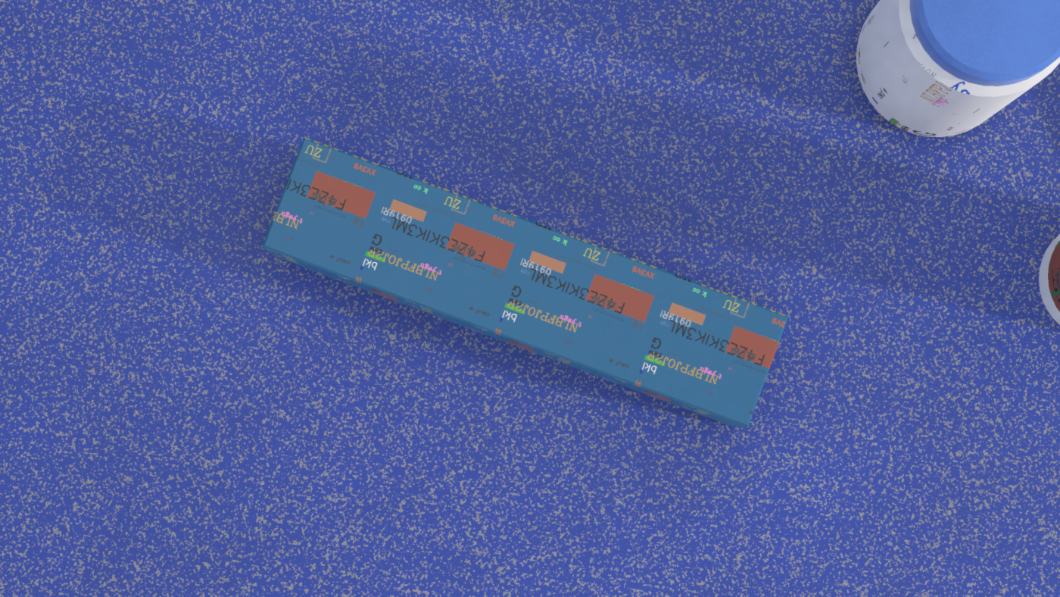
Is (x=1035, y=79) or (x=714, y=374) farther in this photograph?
(x=714, y=374)

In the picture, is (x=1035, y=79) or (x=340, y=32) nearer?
(x=1035, y=79)

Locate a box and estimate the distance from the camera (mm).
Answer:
[525, 283], 809 mm

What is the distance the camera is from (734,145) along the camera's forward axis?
853 mm

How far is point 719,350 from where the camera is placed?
808mm

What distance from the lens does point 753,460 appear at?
84.4 cm

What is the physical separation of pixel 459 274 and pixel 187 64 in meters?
0.144

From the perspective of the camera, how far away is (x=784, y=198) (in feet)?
2.794

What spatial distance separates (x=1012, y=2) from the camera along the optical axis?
2.407 feet

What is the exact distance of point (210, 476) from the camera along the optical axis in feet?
2.765

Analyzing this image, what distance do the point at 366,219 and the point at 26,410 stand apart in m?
0.157

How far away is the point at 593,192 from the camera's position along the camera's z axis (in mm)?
851

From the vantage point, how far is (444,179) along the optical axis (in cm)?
85.2

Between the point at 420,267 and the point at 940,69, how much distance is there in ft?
0.670

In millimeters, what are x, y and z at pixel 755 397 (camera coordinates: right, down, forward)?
(84, 37, 806)

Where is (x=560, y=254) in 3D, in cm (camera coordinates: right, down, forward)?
(1.1, -1.7, 81.0)

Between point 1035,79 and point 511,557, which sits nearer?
point 1035,79

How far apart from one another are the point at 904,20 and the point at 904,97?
0.180 ft
